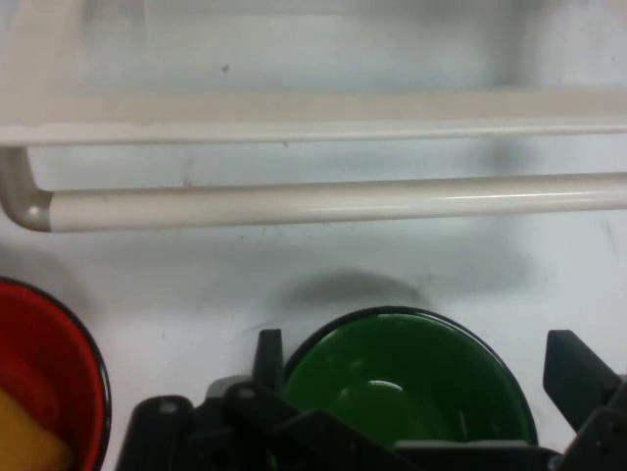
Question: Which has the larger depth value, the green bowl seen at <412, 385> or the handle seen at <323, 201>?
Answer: the green bowl

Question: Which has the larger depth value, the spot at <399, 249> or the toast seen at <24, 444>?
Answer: the spot at <399, 249>

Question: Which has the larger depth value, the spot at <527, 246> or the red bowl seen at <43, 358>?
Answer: the spot at <527, 246>

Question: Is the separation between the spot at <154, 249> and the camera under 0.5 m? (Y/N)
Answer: Y

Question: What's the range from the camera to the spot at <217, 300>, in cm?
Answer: 39.5 cm

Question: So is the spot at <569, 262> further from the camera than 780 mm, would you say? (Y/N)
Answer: N

